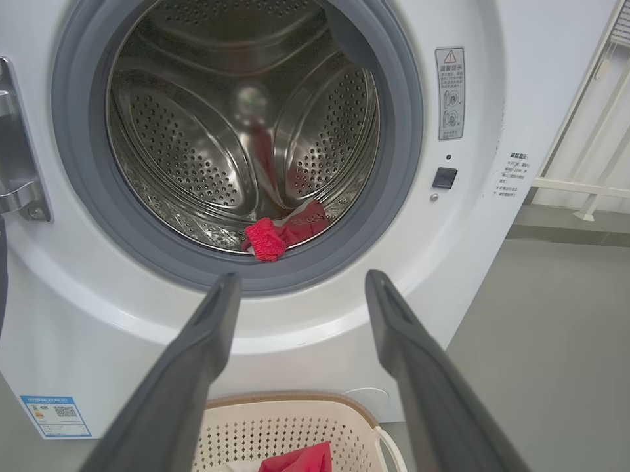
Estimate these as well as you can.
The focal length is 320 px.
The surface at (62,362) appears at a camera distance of 14.6 in.
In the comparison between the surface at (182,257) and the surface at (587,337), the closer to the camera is the surface at (182,257).
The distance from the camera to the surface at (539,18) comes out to 10.8 in.
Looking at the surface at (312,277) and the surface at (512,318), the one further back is the surface at (512,318).
